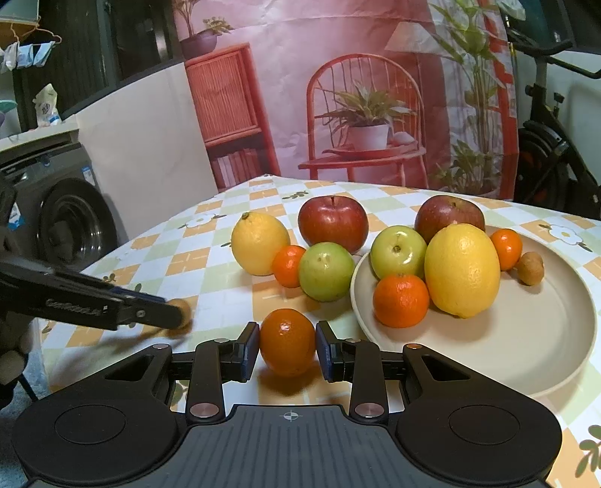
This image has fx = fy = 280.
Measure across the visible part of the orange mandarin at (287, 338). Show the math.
Actual span ~ 3.8 cm
Edge pixels: (287, 308), (287, 378)
Apparent span = 378 - 308 = 70 px
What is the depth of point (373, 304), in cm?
18.1
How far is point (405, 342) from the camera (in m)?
0.164
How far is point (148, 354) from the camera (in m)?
0.082
